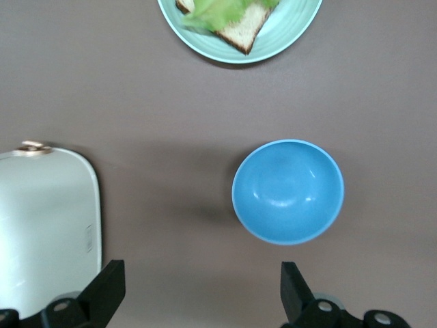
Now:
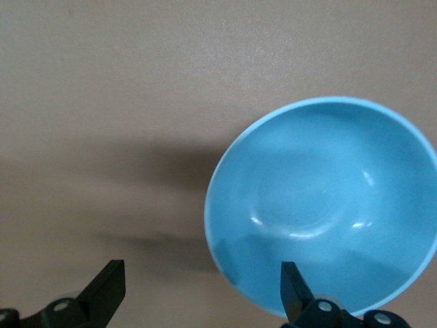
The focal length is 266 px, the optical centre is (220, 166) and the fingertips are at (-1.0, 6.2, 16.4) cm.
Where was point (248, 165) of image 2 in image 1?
[252, 168]
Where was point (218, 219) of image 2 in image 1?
[237, 194]
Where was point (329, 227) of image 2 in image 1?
[295, 200]
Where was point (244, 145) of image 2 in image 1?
[250, 159]
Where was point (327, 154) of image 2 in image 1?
[292, 163]
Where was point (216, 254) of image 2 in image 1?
[238, 212]
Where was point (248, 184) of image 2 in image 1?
[252, 178]
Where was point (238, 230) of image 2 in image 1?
[247, 201]
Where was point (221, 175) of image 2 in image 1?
[239, 174]
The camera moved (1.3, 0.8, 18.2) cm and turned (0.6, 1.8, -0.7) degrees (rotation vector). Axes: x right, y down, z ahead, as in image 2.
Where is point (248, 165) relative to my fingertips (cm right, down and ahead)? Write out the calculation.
Match in image 1: (252, 168)
Lens distortion: small
With the camera's turn undone = (252, 168) rotated by (-0.6, -1.8, 0.7) degrees = (244, 171)
Parallax in y = 171 - 165 = 6 px, too small to triangulate
Depth ≈ 17.5 cm
Right of the camera = (x - centre x) × depth / focal length = (248 - 220) × 17.5 / 266 = 1.8 cm
Down from the camera = (y - centre y) × depth / focal length = (165 - 166) × 17.5 / 266 = -0.1 cm
From the fingertips = (right, down, depth) - fingertips = (1.8, -0.1, 17.5) - (-1.0, 6.2, 16.4) = (2.8, -6.3, 1.1) cm
Between the fingers? no
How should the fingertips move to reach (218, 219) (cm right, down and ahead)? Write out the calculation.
Match in image 1: (237, 194)
Lens distortion: small
With the camera's turn undone = (237, 194) rotated by (-0.6, -1.8, 0.7) degrees = (228, 197)
Parallax in y = 197 - 219 = -22 px
Pixels from centre = 197 - 166 = 31 px
Depth = (focal length × move down - pixels from centre × move ahead) / parallax = (266 × 0.8 - 31 × 18.2) / (-22) = (212.8 - 564.2) / (-22) = -351.4 / (-22) = 16.0 cm
Right of the camera = (x - centre x) × depth / focal length = (218 - 220) × 16.0 / 266 = -0.1 cm
Down from the camera = (y - centre y) × depth / focal length = (219 - 166) × 16.0 / 266 = 3.2 cm
From the fingertips = (right, down, depth) - fingertips = (-0.1, 3.2, 16.0) - (-1.0, 6.2, 16.4) = (0.9, -3.0, -0.4) cm
Between the fingers? no
